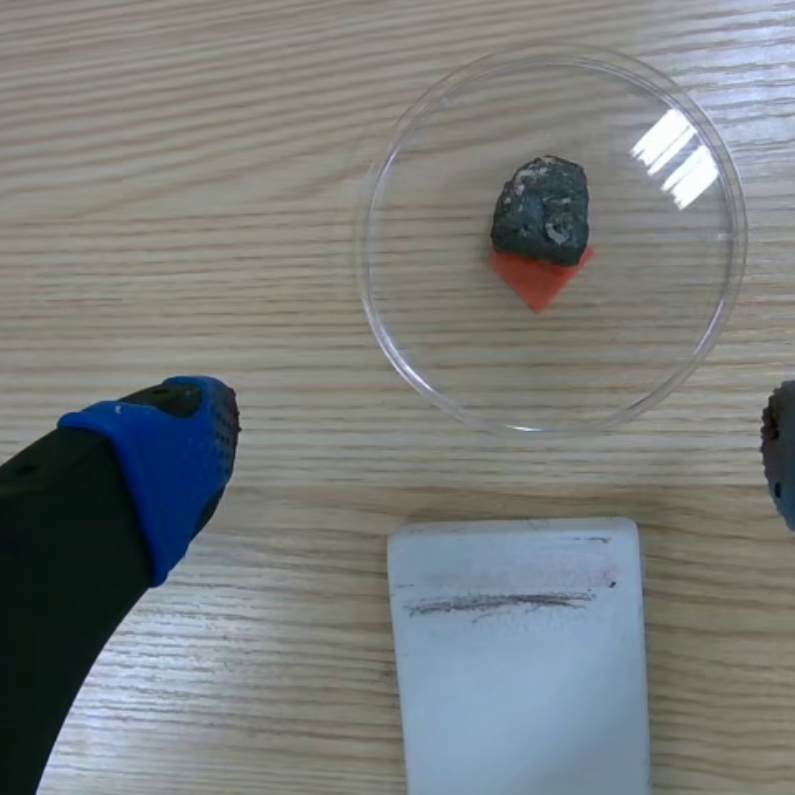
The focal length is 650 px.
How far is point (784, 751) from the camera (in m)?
0.164
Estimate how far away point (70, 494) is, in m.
0.075
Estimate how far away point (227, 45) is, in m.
0.171
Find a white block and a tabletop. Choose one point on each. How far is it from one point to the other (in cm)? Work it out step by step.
White block: at (517, 661), depth ≈ 15.9 cm
Tabletop: at (161, 166), depth ≈ 17.7 cm
Difference in the image plane ≈ 16.0 cm
Depth difference = 17.7 − 15.9 = 1.8 cm
Total distance = √(difference in the image plane² + depth difference²) = √(16.0² + 1.8²) = 16.1 cm
